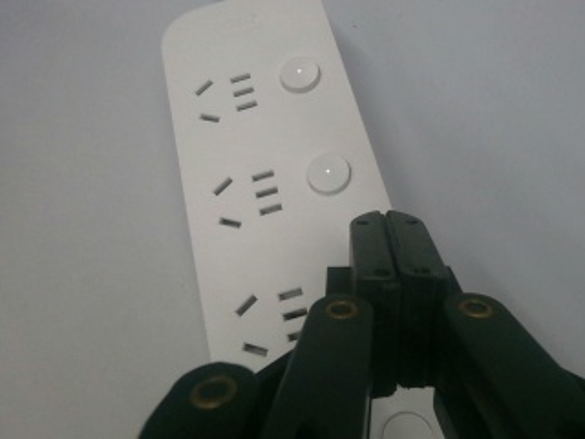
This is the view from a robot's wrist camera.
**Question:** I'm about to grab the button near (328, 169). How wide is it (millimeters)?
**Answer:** 14 millimeters

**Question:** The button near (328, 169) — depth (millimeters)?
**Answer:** 132 millimeters

